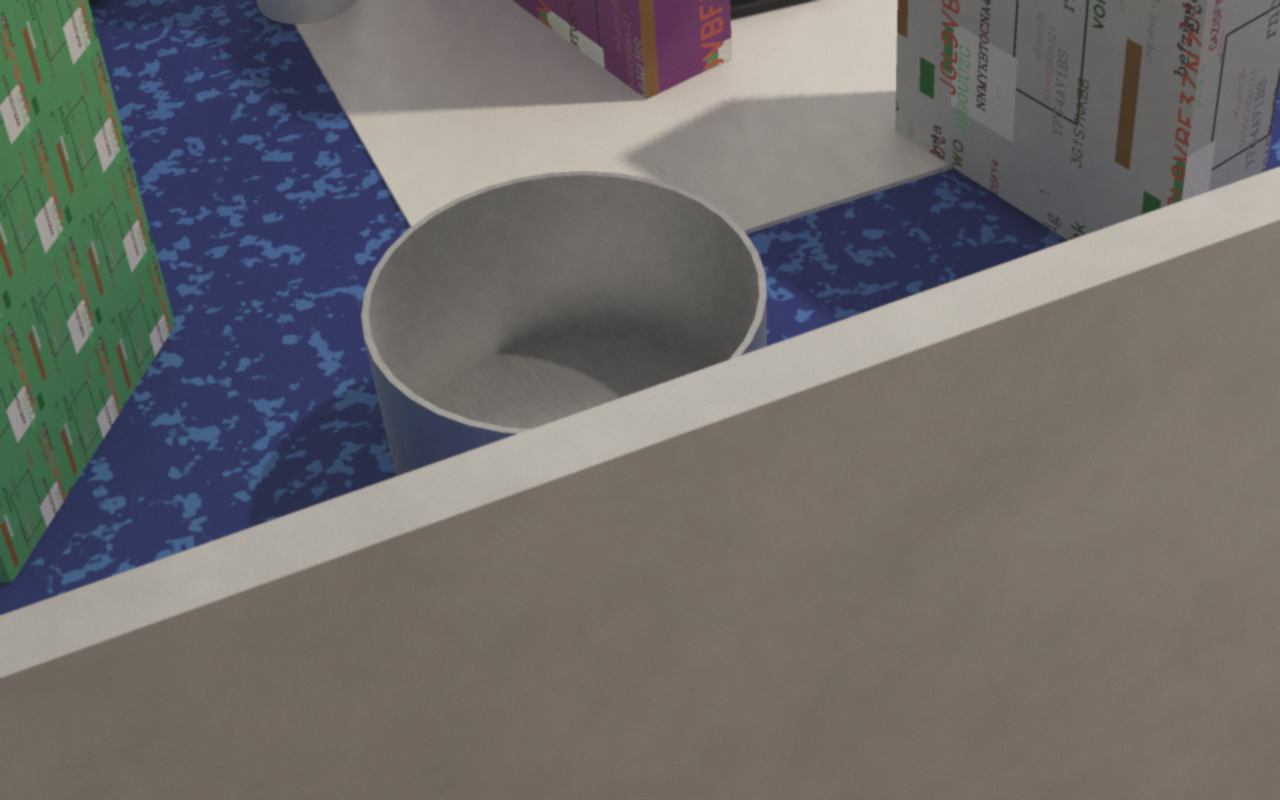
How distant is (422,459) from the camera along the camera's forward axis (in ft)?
3.031

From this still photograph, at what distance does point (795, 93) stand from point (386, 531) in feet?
2.222

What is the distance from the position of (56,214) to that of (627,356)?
265 millimetres

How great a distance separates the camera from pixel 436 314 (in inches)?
39.91

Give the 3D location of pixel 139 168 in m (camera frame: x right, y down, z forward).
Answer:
(-0.264, -0.122, 1.186)

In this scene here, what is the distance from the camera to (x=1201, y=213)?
63.3cm

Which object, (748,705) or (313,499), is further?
(313,499)

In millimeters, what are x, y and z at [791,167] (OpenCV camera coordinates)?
(77, -119, 1146)

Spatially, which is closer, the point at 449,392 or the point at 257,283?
the point at 449,392

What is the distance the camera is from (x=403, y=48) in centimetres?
124.8

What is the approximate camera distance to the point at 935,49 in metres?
1.102

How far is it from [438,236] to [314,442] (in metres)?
0.113

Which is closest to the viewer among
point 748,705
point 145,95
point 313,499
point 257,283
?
point 748,705

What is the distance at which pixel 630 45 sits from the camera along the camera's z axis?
118.4 centimetres

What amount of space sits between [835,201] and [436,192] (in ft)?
0.669

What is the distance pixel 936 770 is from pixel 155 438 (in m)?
0.451

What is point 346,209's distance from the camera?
1.149 m

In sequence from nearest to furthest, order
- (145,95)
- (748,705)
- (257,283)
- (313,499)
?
(748,705), (313,499), (257,283), (145,95)

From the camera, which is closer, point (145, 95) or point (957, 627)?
point (957, 627)

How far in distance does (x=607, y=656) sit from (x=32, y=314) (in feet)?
1.403

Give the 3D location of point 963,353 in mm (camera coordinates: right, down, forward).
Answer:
(88, -13, 608)

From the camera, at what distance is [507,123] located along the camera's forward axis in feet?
3.903

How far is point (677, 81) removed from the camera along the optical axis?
1.204 meters
